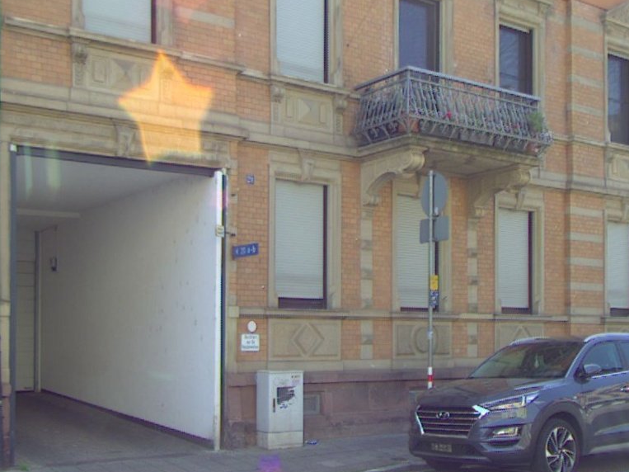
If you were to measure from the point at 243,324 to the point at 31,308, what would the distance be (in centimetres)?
781

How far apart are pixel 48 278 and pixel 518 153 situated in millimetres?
9601

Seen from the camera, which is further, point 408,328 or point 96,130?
point 408,328

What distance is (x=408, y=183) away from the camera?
13725mm

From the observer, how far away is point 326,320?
12.4 metres

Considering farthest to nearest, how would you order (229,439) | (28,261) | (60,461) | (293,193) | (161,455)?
1. (28,261)
2. (293,193)
3. (229,439)
4. (161,455)
5. (60,461)

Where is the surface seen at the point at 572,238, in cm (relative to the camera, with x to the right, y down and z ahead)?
(488, 7, 1607)

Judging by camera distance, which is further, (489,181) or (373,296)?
(489,181)

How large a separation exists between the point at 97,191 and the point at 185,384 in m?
3.80

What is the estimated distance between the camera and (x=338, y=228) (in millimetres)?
12718

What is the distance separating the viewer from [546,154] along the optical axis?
1592 cm

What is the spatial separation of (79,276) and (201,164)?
5128mm

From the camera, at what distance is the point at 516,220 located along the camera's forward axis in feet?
51.0

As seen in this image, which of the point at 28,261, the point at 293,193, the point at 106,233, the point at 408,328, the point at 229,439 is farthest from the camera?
the point at 28,261

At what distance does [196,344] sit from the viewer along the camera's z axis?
11376 mm

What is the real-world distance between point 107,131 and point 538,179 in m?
8.60

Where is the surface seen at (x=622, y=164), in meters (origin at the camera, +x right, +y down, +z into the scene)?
(6.10, -1.32, 17.03)

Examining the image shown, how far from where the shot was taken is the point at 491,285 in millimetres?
14750

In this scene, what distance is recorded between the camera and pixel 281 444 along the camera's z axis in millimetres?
11084

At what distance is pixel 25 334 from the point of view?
56.4 feet

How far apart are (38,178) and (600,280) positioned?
426 inches

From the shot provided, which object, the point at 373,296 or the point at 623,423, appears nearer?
the point at 623,423

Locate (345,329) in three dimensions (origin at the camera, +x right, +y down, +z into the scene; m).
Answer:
(0.48, 1.41, 12.69)
